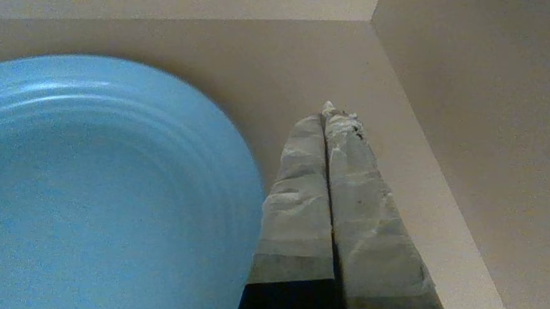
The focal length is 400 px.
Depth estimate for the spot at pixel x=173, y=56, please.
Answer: That's 277 millimeters.
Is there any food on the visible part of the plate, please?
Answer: No, it looks empty.
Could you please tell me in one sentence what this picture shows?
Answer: A gripper with two tape-wrapped fingers is held closed beside a round blue plate on a plain beige surface.
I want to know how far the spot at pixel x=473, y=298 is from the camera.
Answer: Depth: 197 millimeters.
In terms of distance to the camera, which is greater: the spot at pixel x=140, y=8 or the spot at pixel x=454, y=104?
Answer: The spot at pixel x=140, y=8, it's more distant.
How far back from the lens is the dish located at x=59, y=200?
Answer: It's 205 millimeters away.
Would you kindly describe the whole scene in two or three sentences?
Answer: A round blue plate with ridged rings near its rim sits on the left, partly cut off by the edge of the photo. To its right, two gripper fingers wrapped in worn, light-coloured tape point away from the camera. The surface beneath is plain and beige, and there are plain, light-coloured surfaces at the top and right.
